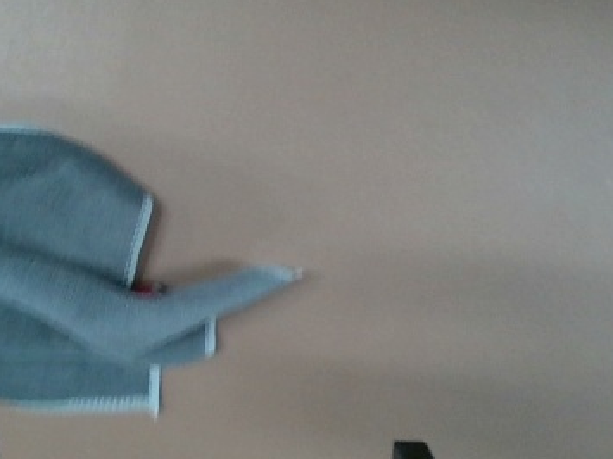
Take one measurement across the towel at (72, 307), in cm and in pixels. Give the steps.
Physical size ~ 15.2 cm
Edges: (17, 402), (142, 189)
Apparent size = sqrt((142 - 17)**2 + (402 - 189)**2) = 247 px
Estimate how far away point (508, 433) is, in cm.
40.9
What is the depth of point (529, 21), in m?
0.380
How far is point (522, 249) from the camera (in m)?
0.395
